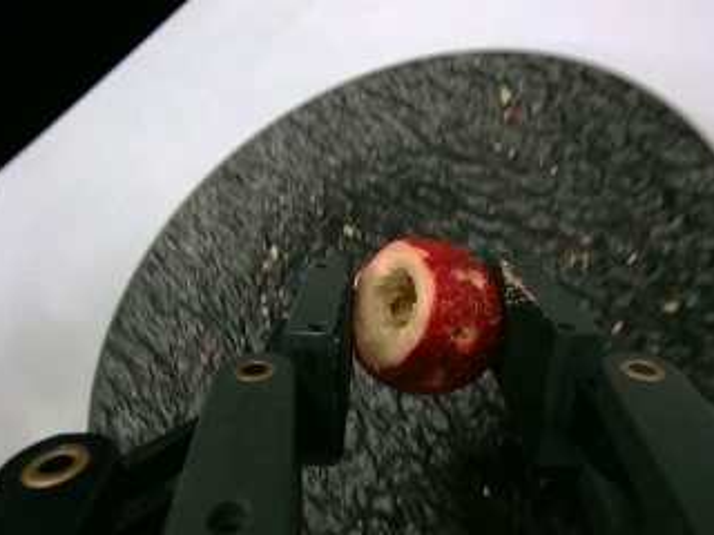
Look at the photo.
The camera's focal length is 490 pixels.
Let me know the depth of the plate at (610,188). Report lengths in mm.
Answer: 133
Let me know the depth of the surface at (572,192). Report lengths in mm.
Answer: 140
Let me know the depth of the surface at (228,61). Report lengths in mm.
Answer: 356
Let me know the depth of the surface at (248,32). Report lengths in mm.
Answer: 373
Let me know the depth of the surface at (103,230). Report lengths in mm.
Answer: 294
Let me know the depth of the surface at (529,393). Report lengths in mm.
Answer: 78
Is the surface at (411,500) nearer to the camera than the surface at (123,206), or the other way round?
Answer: surface at (411,500)
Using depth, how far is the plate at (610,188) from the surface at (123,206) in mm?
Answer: 271
